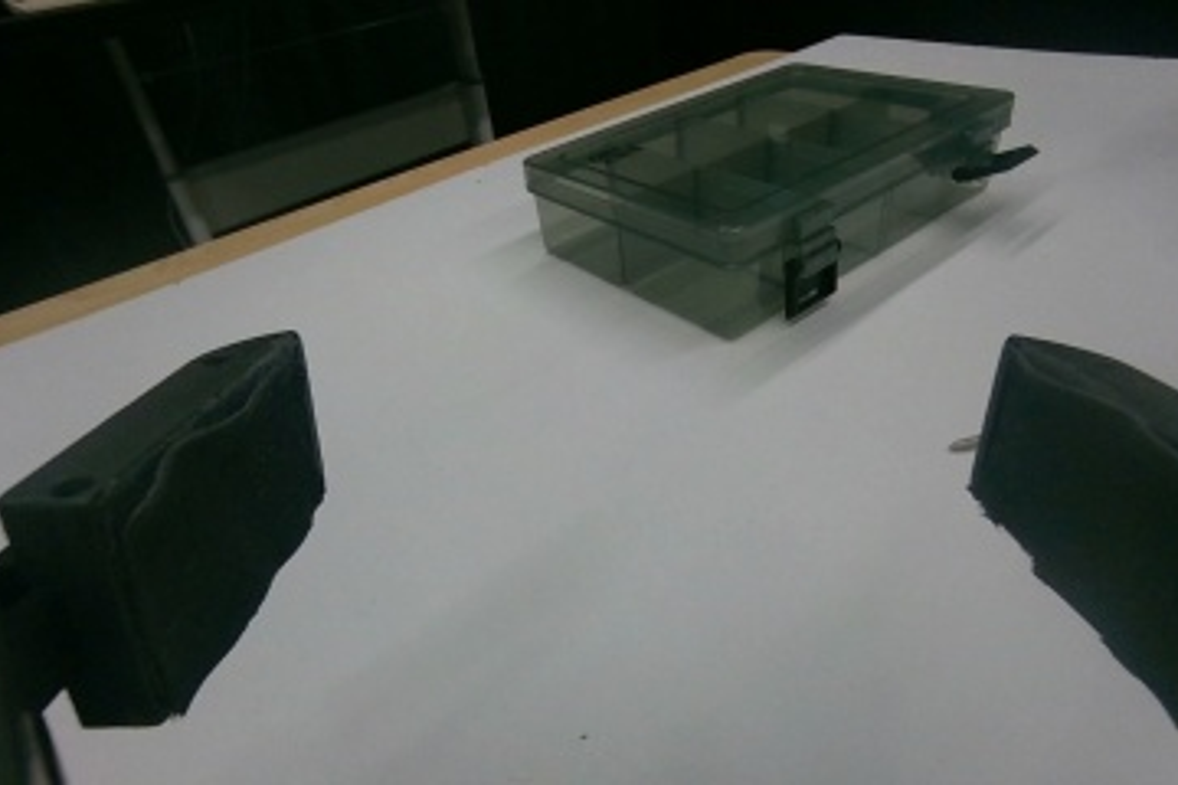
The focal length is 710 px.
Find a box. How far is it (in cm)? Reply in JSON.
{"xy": [682, 224], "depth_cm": 25.4}
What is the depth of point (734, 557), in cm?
18.7
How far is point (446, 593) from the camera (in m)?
0.19
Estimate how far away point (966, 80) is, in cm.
51.1
